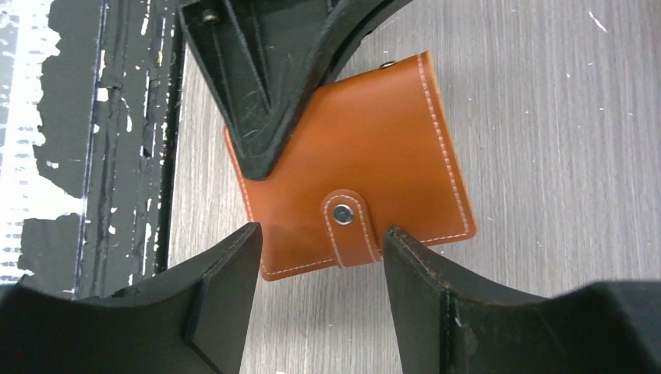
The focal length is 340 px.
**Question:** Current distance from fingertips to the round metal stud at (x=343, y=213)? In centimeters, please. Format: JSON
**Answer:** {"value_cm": 1.3}

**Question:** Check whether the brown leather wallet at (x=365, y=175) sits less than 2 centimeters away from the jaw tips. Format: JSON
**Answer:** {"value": false}

